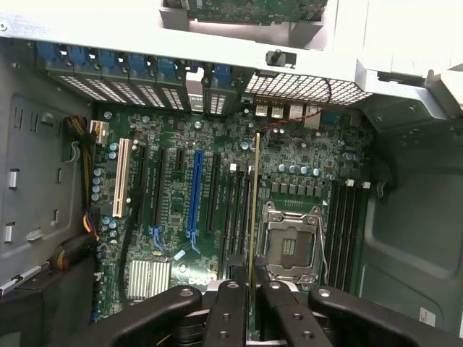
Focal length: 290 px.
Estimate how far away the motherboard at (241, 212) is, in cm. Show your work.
Actual span ≈ 26.6 cm
Opposite edges: (99, 212), (329, 212)
Apparent span = 329 − 99 = 230 px
Distance from the camera = focal length × actual span / apparent span = 290 × 26.6 / 230 = 33.5 cm
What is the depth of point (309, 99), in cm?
29.1
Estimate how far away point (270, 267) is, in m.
0.332
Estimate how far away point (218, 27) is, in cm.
33.7
